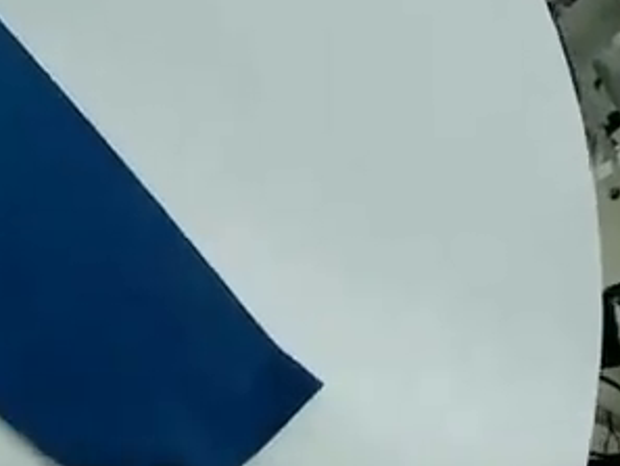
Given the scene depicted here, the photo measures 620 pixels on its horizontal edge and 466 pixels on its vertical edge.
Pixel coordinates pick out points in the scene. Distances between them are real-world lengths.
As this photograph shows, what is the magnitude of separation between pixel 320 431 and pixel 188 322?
6.8 centimetres

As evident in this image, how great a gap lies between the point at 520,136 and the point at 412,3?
0.457ft

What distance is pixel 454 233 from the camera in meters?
0.231

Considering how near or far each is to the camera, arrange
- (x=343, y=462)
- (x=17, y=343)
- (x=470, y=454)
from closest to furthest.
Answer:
(x=17, y=343) < (x=343, y=462) < (x=470, y=454)

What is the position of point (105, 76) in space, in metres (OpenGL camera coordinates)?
(-0.096, 0.080, -0.190)

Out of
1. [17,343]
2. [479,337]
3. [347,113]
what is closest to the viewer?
[17,343]

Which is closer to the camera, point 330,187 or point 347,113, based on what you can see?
point 330,187

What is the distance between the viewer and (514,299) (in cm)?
23.2

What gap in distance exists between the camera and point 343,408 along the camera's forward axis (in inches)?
6.63

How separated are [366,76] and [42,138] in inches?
7.33

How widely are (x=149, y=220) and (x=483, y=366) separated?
17.2 cm

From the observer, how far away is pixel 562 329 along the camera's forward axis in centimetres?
24.3

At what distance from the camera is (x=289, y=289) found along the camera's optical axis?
0.180m

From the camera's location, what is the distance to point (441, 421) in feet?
0.604

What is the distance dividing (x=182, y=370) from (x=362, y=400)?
0.077m

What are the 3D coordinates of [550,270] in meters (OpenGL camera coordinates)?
(0.159, -0.020, -0.258)

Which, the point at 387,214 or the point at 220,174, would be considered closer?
the point at 220,174

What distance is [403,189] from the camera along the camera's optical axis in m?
0.229

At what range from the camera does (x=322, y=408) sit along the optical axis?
0.541 feet

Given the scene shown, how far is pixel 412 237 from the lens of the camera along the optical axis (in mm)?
218

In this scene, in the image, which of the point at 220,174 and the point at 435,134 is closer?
the point at 220,174

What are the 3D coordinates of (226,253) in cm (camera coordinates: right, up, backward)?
(-3.4, -0.8, -17.6)

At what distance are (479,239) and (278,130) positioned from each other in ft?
0.410
